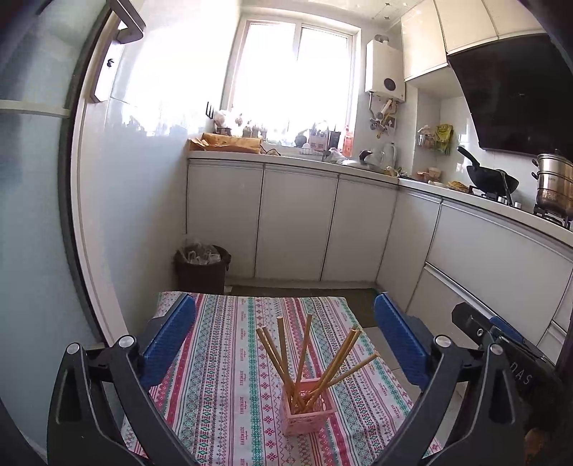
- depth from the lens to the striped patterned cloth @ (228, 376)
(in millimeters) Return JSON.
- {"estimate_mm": 403}
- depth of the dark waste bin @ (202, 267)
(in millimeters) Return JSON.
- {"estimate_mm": 940}
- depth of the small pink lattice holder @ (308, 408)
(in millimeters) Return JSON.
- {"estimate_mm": 299}
